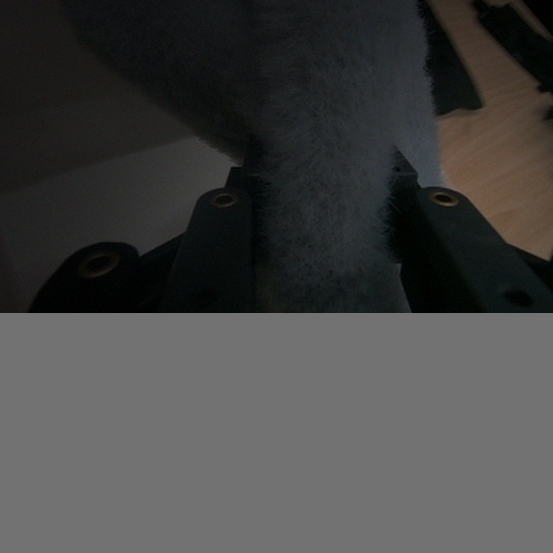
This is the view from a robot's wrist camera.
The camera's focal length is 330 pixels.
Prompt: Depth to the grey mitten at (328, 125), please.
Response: 80 mm

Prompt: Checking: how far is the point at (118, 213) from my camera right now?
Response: 241 mm

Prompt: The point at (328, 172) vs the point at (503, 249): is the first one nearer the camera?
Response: Nope

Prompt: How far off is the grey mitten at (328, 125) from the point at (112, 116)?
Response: 239 mm

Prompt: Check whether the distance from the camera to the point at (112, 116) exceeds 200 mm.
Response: Yep

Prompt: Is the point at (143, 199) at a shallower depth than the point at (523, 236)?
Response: Yep

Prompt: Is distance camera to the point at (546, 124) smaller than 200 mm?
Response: Nope

